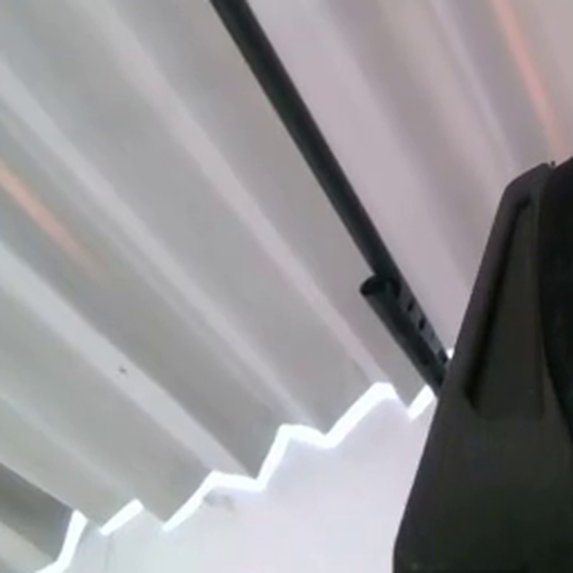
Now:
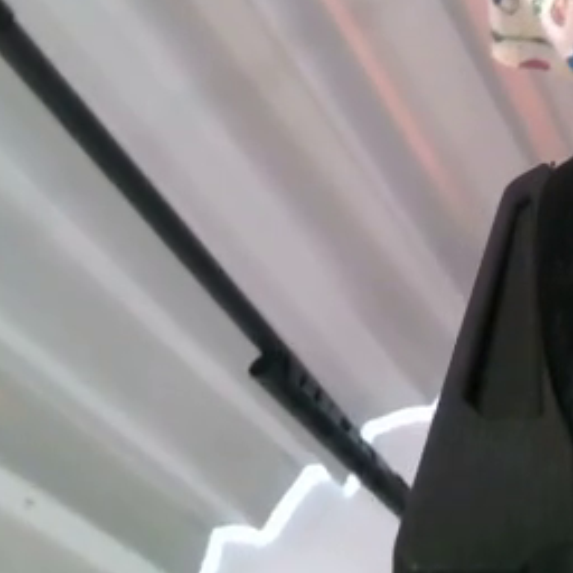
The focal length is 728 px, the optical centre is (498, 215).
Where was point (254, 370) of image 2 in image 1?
[364, 289]
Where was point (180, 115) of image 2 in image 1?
[303, 20]
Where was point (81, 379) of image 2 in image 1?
[180, 266]
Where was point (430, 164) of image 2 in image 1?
[541, 102]
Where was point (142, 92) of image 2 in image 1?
out of view
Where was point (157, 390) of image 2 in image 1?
[248, 287]
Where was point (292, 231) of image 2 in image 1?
[395, 151]
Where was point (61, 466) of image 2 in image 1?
[153, 344]
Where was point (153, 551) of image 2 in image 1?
[226, 435]
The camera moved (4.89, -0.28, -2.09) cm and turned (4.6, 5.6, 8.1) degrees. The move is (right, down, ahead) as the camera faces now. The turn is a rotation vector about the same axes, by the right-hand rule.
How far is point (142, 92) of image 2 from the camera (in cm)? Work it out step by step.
In image 1: out of view, so can't triangulate
Depth ≈ 101.8 cm
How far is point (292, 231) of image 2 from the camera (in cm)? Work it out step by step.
In image 1: (395, 151)
Lens distortion: small
Corrected for the turn = (395, 151) rotated by (-4.6, -5.6, -8.1) degrees = (318, 229)
Disparity in x = 318 − 292 = 26 px
Pixels from centre = 318 − 498 = -180 px
Depth = (focal length × move right − pixels from centre × move ahead) ÷ disparity = (728 × 4.89 − (-180) × (-2.09)) ÷ 26 = (3559.92 − 376.2) ÷ 26 = 3183.72 ÷ 26 = 122.5 cm
